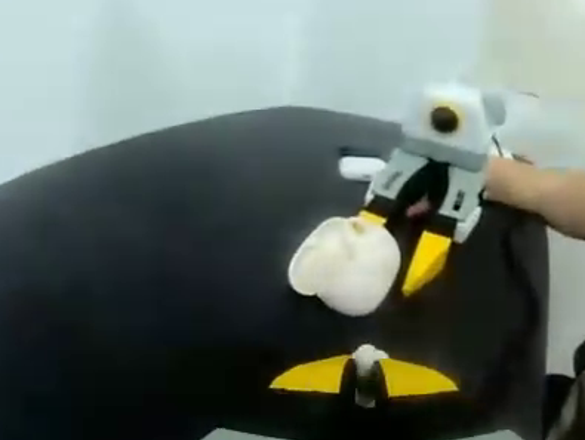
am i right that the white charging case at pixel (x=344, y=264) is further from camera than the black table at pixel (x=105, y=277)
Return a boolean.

false

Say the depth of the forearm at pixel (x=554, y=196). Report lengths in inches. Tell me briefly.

It's roughly 10.3 in from the lens.

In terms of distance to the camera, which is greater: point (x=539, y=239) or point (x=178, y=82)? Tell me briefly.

The more distant is point (x=178, y=82).

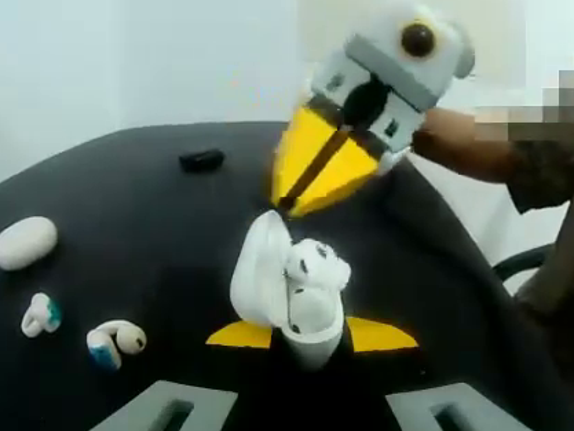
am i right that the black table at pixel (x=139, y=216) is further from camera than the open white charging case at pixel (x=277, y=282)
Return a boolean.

true

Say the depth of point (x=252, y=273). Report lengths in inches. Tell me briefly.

It's roughly 3.5 in from the lens.

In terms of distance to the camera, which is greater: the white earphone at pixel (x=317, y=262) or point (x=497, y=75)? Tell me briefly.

The more distant is point (x=497, y=75).

